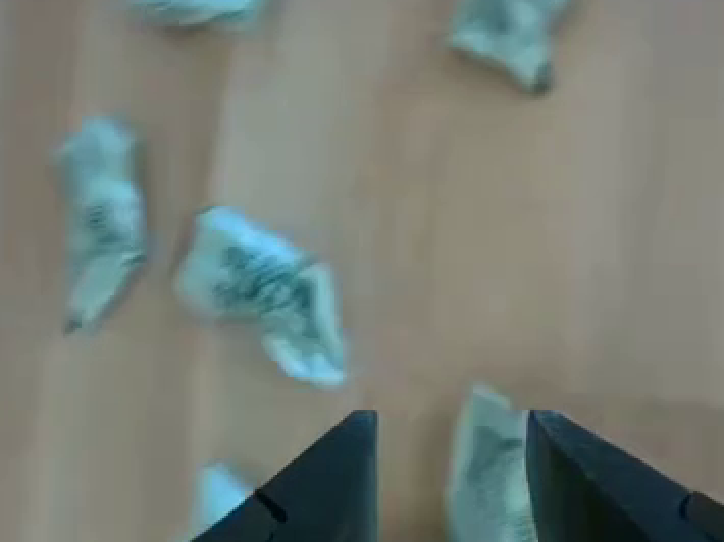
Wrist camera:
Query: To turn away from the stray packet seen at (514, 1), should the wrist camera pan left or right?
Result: left
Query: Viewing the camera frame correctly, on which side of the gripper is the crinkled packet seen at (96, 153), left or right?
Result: left
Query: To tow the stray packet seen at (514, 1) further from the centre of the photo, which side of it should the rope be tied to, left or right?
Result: right
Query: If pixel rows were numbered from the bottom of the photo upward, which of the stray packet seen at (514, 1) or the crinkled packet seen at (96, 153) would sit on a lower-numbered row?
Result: the crinkled packet
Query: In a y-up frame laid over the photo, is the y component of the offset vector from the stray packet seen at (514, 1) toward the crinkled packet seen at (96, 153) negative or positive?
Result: negative
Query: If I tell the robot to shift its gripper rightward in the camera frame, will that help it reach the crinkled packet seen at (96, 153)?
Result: no
